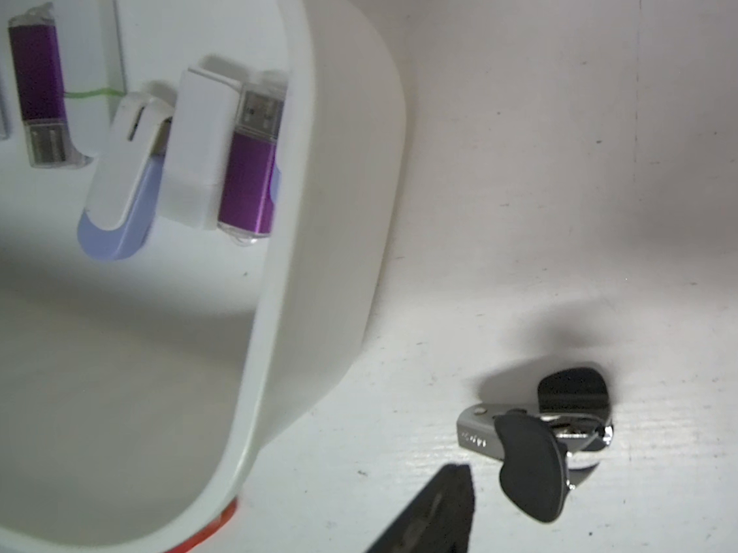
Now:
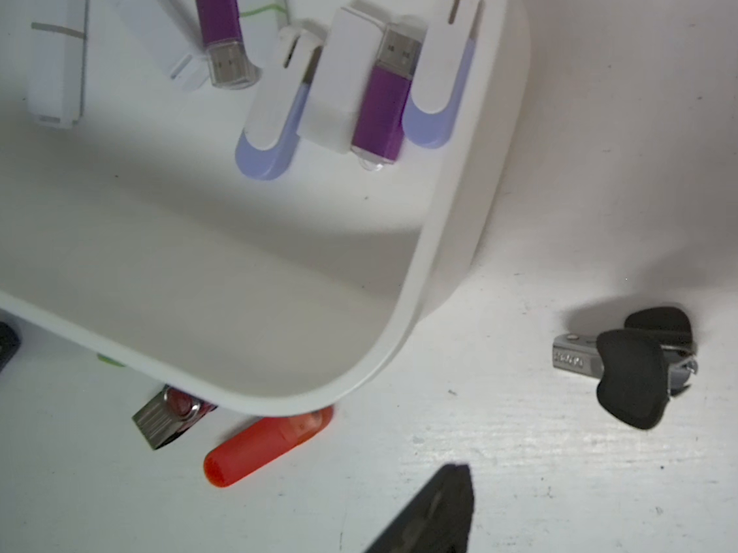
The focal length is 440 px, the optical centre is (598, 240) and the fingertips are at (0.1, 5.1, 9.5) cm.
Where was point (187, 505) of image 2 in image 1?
out of view
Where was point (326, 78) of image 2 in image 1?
[178, 150]
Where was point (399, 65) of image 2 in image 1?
[261, 130]
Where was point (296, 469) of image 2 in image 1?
out of view
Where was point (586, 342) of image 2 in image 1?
[490, 420]
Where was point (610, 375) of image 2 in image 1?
[510, 464]
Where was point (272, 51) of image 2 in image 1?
[110, 127]
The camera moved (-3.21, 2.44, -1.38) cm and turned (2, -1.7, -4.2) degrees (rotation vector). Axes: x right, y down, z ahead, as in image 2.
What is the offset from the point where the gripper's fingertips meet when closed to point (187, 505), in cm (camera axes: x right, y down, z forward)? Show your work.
In image 1: out of view, so can't triangulate
Estimated depth: about 20.1 cm
Right of the camera: about -18.8 cm
Down from the camera: about 11.3 cm
From the fingertips = (right, down, depth) - fingertips = (-18.8, 11.3, 20.1) - (0.1, 5.1, 9.5) = (-18.9, 6.2, 10.6) cm
Between the fingers? no
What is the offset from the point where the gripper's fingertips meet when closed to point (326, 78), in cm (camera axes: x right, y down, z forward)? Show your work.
In image 1: (178, 150)
Lens distortion: small
With the camera's turn undone = (178, 150) rotated by (-2, 1.7, 4.2) degrees = (212, 139)
Disparity in x = 212 - 326 = -114 px
Pixels from centre = 212 - 598 = -386 px
Depth = (focal length * move right - pixels from centre * move ahead) / disparity = (440 * (-3.21) - (-386) * (-1.38)) / (-114) = (-1412.4 - 532.68) / (-114) = -1945.08 / (-114) = 17.1 cm
Right of the camera: about -10.6 cm
Down from the camera: about -5.8 cm
From the fingertips = (right, down, depth) - fingertips = (-10.6, -5.8, 17.1) - (0.1, 5.1, 9.5) = (-10.7, -10.9, 7.6) cm
Between the fingers? no
